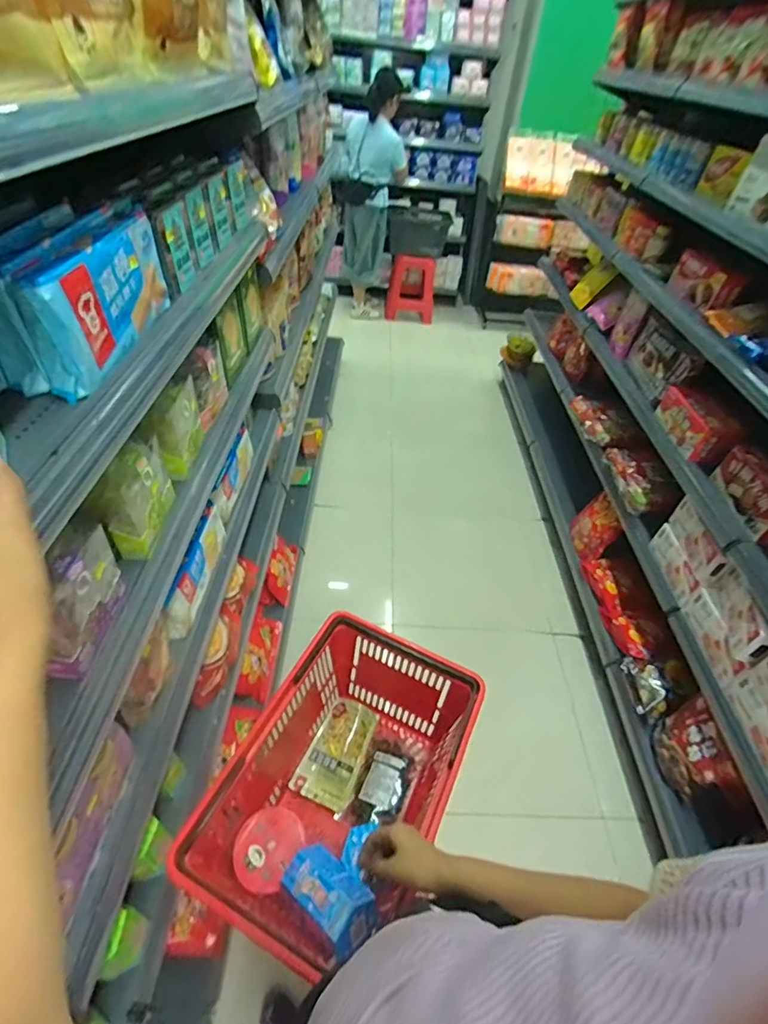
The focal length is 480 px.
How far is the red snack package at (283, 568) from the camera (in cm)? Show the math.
Edges: (284, 540), (271, 603)
True span: about 20.8 cm
Apparent span = sqrt((284 - 271)^2 + (603 - 540)^2) = 64 px
Distance = focal length * true span / apparent span = 480 * 20.8 / 64 = 156.0 cm
